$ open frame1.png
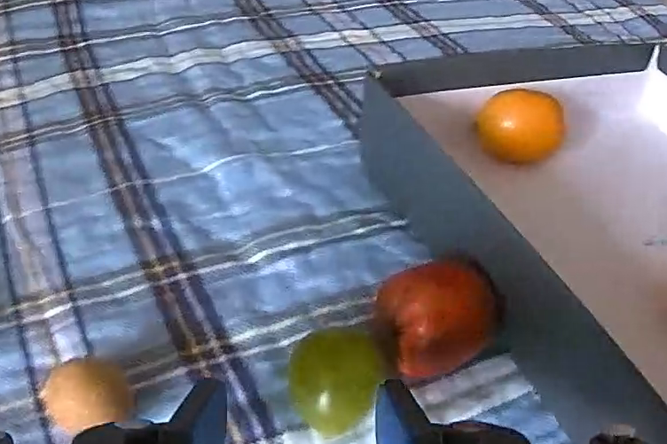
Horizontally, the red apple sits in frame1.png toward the right.
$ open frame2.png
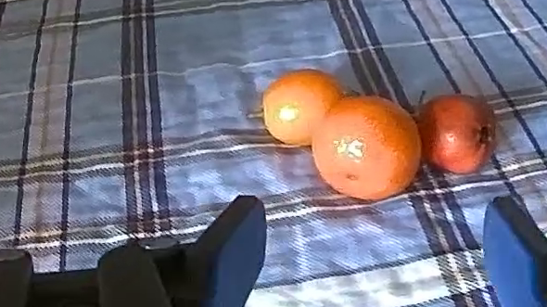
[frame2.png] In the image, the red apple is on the right.
